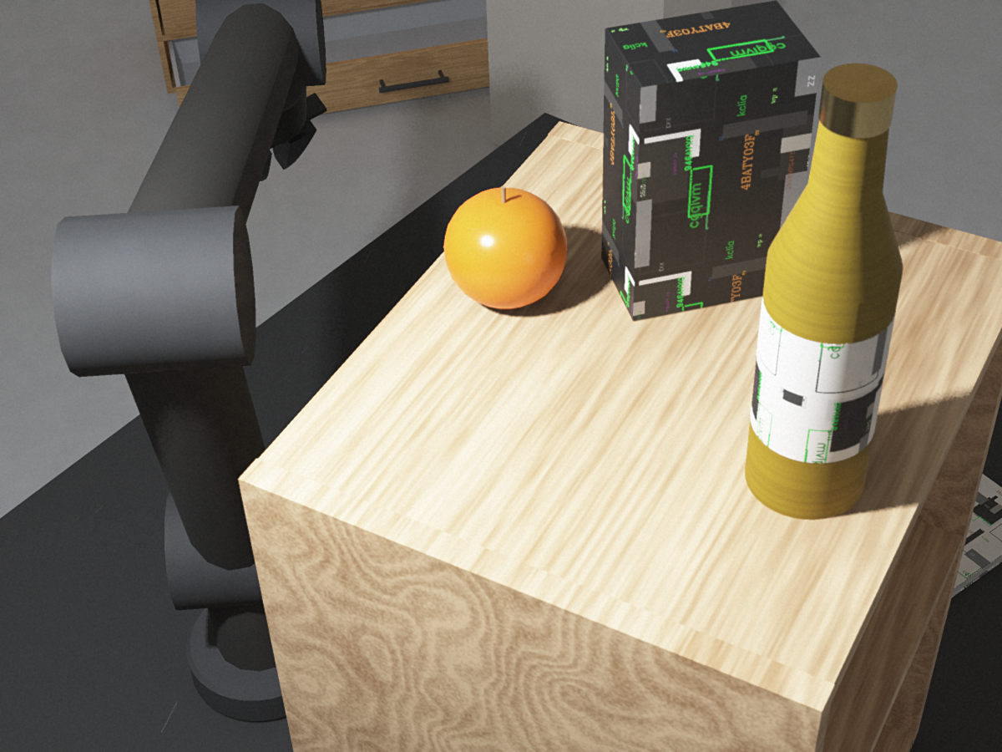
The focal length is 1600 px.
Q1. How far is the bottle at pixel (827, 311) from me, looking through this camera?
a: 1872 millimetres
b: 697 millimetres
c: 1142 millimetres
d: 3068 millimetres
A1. b

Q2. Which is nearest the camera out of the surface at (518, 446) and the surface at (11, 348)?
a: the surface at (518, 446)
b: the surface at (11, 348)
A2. a

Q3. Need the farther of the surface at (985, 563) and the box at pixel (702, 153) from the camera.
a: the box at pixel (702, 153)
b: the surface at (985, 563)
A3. b

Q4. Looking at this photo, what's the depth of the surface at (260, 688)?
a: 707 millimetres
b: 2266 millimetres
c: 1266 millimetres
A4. c

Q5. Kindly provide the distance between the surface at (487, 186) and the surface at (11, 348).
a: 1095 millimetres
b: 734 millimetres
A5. a

